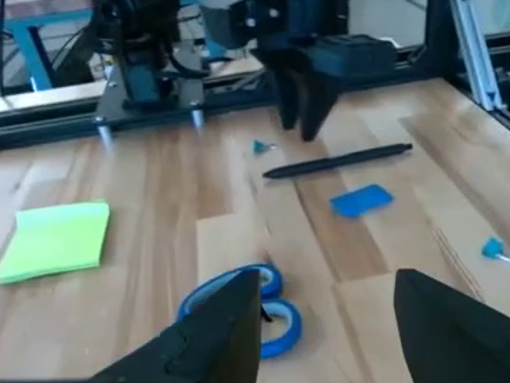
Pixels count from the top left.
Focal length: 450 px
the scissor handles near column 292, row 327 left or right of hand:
Left.
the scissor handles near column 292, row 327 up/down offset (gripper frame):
10.0 centimeters down.
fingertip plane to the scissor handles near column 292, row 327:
13.3 centimeters.
